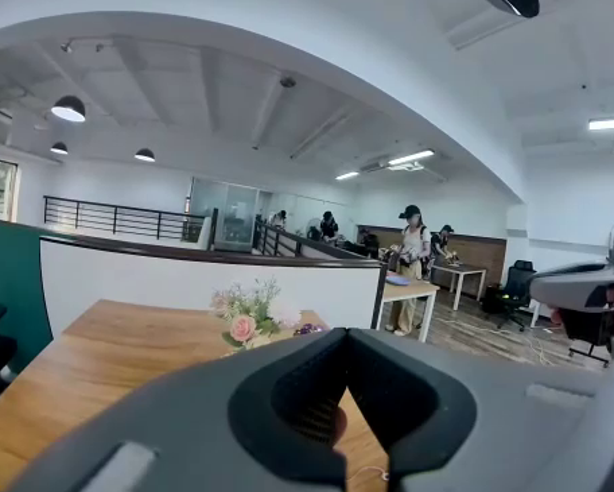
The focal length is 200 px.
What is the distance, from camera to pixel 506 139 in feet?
6.19

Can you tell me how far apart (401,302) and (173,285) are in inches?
87.05

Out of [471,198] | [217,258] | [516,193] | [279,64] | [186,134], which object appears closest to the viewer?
[217,258]

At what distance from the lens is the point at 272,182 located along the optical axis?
5.55m

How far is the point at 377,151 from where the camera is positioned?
472.6cm

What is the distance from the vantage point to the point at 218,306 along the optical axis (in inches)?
14.15

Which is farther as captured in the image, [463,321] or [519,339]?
[463,321]

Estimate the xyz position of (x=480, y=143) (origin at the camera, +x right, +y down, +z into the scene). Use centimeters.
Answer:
(186.0, -112.6, 156.9)

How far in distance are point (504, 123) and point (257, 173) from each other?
554.6 centimetres

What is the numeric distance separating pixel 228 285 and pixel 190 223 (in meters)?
5.20

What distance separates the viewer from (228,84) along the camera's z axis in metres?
3.02

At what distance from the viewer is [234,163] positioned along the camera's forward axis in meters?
5.21

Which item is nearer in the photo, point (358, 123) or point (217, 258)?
point (217, 258)

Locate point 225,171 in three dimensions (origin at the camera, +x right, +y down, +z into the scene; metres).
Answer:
(-2.213, -1.928, 5.177)

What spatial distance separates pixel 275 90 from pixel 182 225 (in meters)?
4.06

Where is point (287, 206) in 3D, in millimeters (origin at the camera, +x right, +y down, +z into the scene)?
(-542, -1054, 5496)

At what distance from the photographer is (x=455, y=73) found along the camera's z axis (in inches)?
51.81

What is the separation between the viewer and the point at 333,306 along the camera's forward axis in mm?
1092

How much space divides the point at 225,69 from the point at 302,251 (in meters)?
3.19

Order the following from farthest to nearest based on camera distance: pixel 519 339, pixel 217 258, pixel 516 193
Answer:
pixel 516 193 > pixel 519 339 > pixel 217 258

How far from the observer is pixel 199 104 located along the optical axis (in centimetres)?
370.9

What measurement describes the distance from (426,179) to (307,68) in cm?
473.4
